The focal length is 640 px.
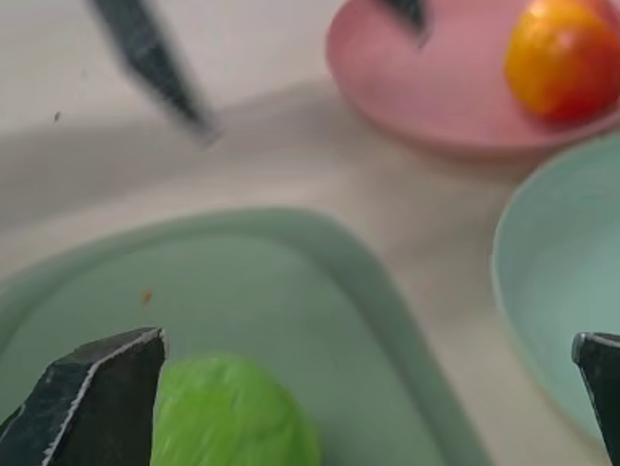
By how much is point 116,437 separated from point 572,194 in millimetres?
277

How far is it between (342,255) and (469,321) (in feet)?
0.22

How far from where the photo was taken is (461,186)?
330mm

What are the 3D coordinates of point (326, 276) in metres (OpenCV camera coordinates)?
(0.007, 0.020, 0.289)

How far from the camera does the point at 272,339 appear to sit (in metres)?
0.27

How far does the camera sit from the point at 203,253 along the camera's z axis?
304mm

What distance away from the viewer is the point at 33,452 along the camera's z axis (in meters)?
0.06

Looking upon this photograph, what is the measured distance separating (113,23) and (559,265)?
0.684 feet

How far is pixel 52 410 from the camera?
6.7cm

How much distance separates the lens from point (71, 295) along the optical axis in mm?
292

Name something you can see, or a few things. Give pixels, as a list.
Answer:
- pink plate [461, 78]

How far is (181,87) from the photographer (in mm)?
249

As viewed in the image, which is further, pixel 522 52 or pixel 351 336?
pixel 522 52

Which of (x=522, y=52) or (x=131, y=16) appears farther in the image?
(x=522, y=52)

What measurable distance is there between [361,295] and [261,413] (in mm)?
103

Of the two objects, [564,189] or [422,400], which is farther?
[564,189]

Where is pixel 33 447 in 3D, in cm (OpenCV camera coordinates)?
(-2.8, 2.2, 6.3)

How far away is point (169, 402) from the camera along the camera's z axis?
0.630 ft
